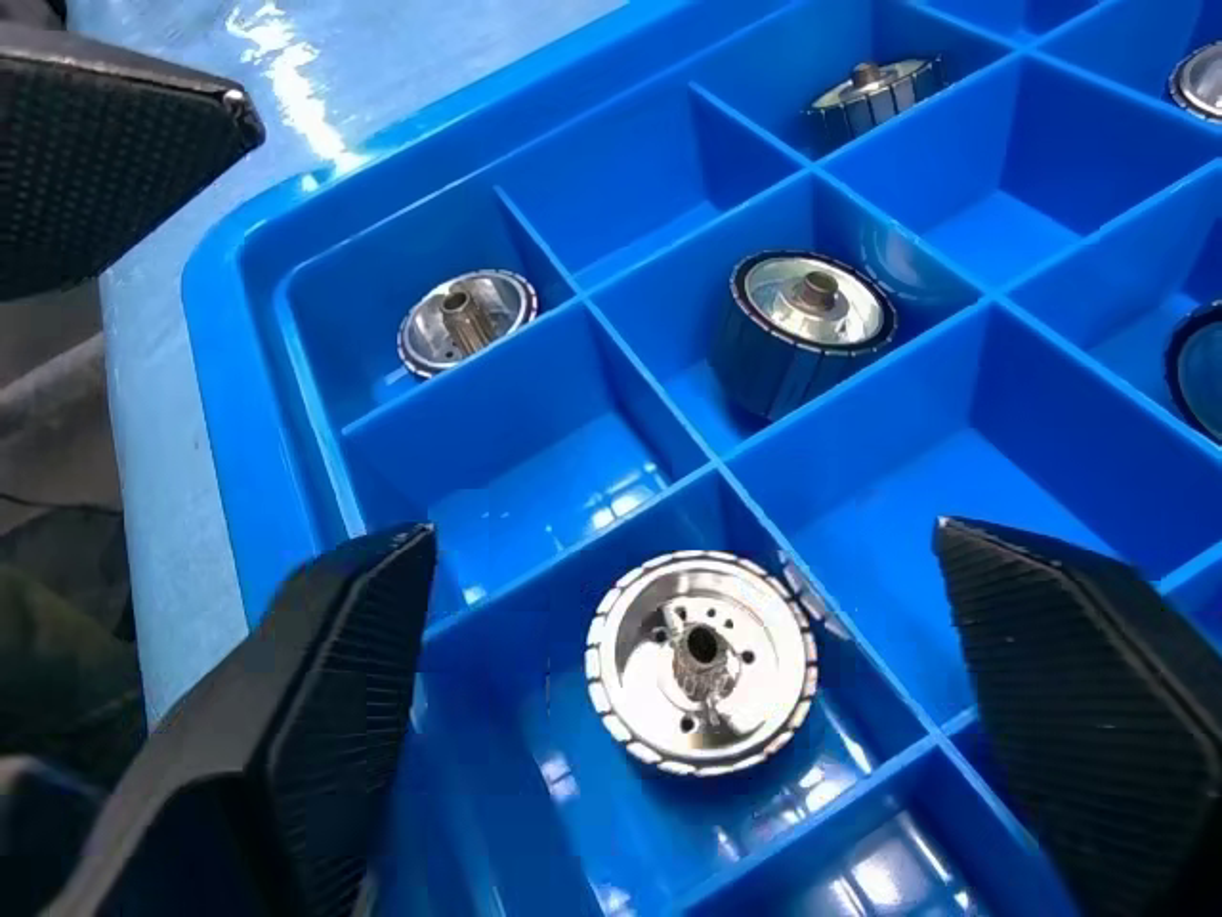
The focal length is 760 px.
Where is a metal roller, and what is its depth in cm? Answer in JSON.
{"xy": [804, 323], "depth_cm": 15.3}
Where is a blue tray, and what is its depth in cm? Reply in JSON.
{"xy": [1033, 214], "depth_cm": 18.2}
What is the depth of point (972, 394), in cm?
14.9
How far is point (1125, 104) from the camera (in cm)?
15.0
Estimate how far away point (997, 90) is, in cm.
16.7
